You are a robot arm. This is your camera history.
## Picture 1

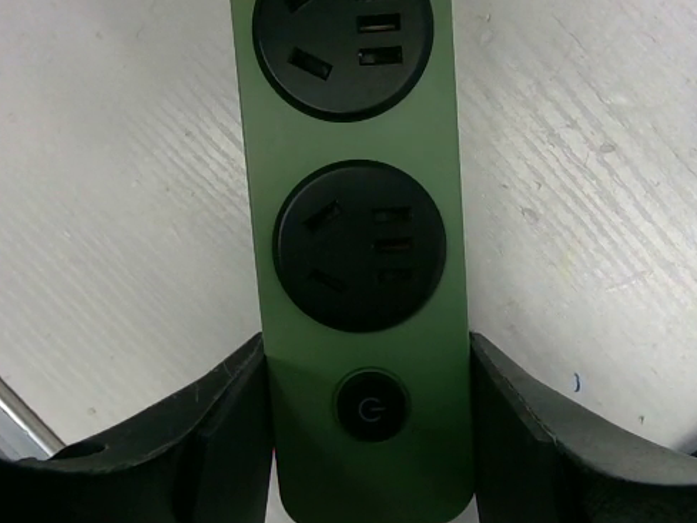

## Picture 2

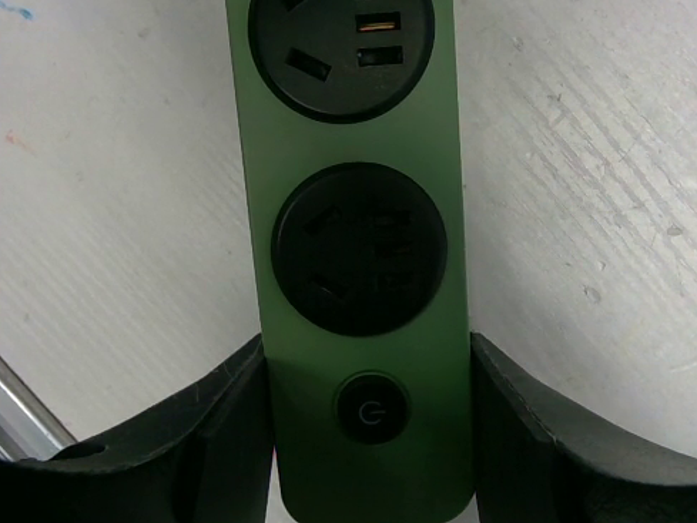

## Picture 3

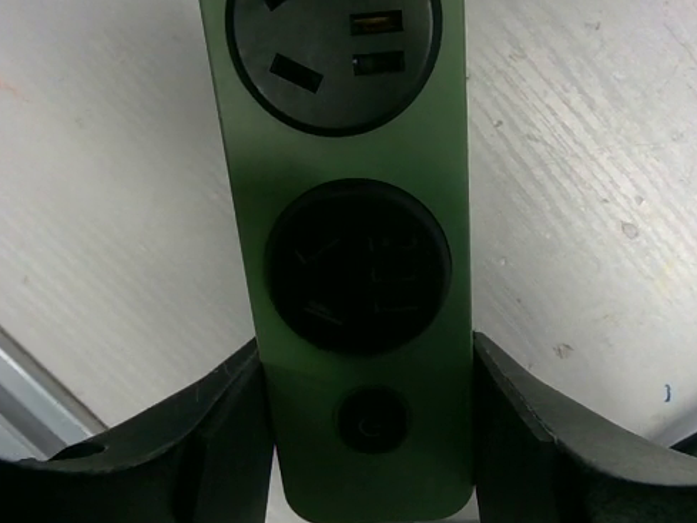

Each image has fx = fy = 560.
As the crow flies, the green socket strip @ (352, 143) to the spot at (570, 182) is 64 mm.
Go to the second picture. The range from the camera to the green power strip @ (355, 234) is 116 mm.
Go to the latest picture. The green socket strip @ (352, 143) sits 106 mm from the camera.
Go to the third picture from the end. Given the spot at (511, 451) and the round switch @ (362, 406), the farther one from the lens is the round switch @ (362, 406).
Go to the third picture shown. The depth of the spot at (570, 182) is 139 mm.
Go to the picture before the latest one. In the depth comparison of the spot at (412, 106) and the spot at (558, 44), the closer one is the spot at (412, 106).
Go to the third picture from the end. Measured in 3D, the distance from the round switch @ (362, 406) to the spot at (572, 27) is 104 mm.
